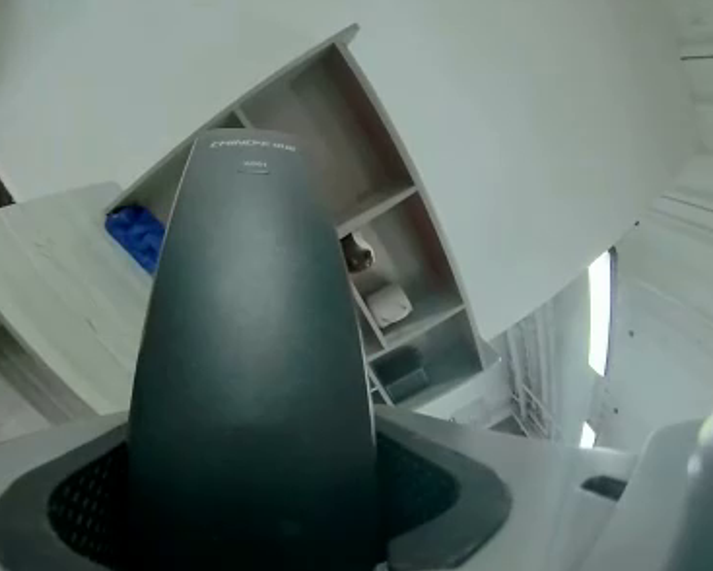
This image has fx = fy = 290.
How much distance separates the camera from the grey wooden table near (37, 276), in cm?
23.0cm
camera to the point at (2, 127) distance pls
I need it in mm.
353mm
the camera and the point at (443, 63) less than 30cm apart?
nope
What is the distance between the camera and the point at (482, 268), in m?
0.892m
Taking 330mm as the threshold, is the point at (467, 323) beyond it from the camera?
yep
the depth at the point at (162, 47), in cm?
44.8cm
